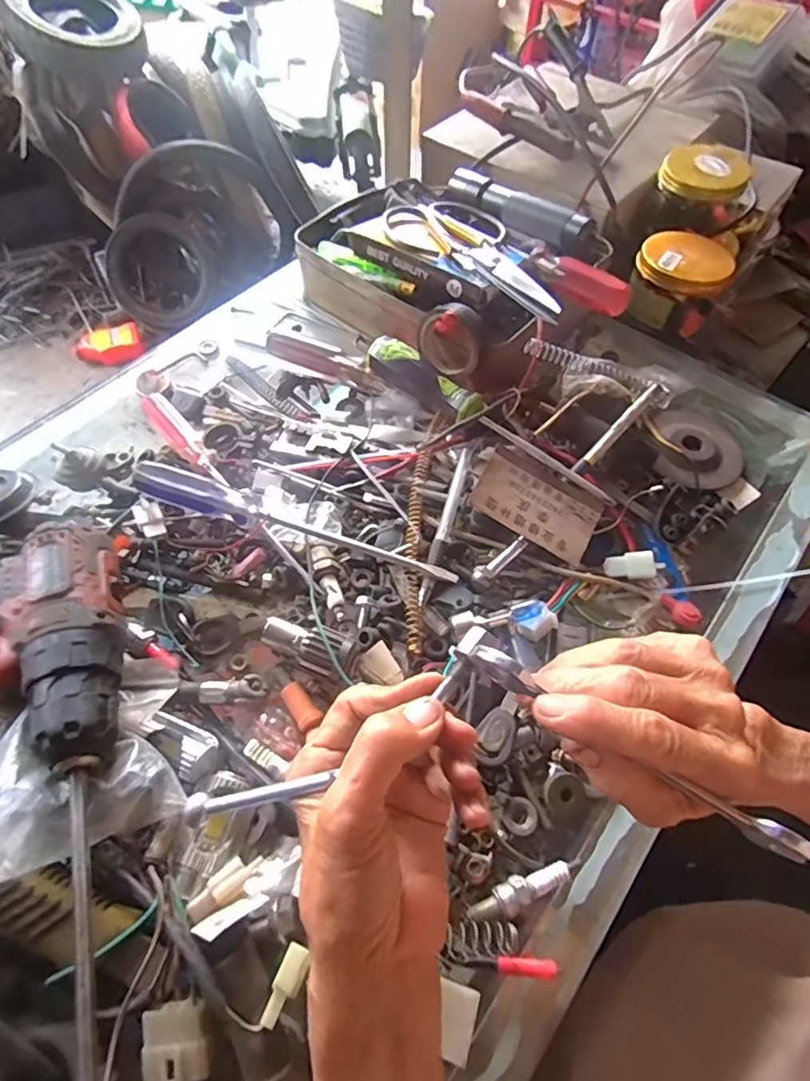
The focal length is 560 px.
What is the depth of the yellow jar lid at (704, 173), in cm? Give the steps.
Endpoints: (657, 170), (752, 176)
Actual size: about 9.3 cm
Apparent size = sqrt((752 - 657)^2 + (176 - 170)^2) = 95 px
Distance = focal length * actual size / apparent size = 560 * 9.3 / 95 = 54.8 cm
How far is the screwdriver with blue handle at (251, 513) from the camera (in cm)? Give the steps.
Endpoints: (132, 478), (456, 576)
Actual size: about 23.2 cm
Apparent size = sqrt((456 - 132)^2 + (576 - 478)^2) = 338 px
Distance = focal length * actual size / apparent size = 560 * 23.2 / 338 = 38.4 cm
